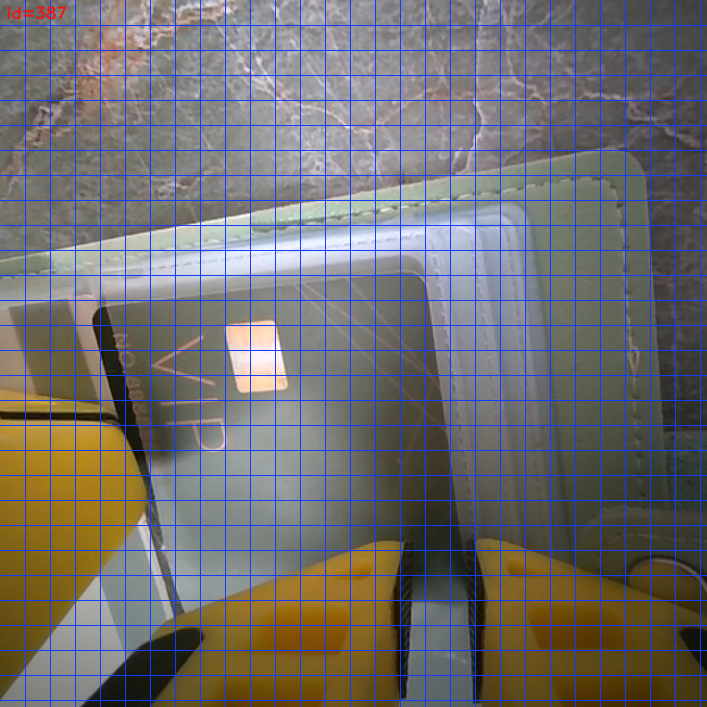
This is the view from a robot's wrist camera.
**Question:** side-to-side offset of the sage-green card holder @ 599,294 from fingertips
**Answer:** 22 millimeters to the right

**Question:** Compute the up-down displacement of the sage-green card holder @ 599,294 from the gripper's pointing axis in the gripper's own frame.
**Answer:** 44 millimeters up

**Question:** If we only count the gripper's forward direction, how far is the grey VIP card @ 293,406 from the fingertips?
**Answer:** 9 millimeters

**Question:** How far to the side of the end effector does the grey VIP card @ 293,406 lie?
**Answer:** 23 millimeters to the left

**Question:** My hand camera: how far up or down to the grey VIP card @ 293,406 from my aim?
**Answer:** 25 millimeters up

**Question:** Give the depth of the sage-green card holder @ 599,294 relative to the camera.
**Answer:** 81 millimeters

